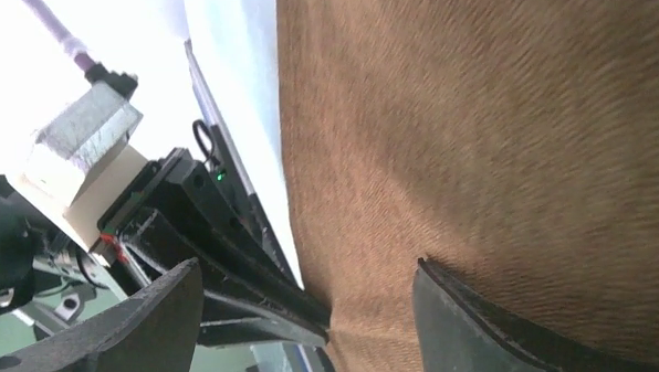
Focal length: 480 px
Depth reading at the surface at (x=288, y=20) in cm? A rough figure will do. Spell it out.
nineteen centimetres
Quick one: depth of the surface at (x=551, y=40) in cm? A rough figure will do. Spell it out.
nine centimetres
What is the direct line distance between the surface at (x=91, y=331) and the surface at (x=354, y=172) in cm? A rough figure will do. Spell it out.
eleven centimetres
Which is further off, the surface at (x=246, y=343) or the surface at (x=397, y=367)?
the surface at (x=246, y=343)
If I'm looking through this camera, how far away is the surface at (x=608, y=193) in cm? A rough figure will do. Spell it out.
eight centimetres
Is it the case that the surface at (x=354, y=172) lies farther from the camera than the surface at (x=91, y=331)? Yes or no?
yes
